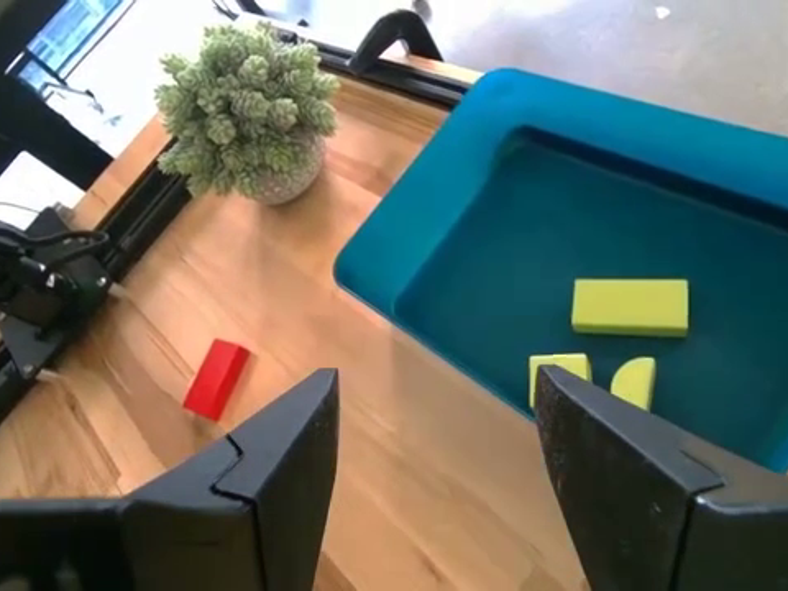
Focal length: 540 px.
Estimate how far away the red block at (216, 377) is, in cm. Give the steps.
Physical size ≈ 5.8 cm
Opposite edges: (200, 413), (233, 343)
Size in the image = √((233 − 200)² + (413 − 343)²) = 77 px
Depth = focal length × physical size / size in the image = 540 × 5.8 / 77 = 40.7 cm
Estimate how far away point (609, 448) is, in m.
0.077
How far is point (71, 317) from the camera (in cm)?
51.9
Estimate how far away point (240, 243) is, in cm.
49.1
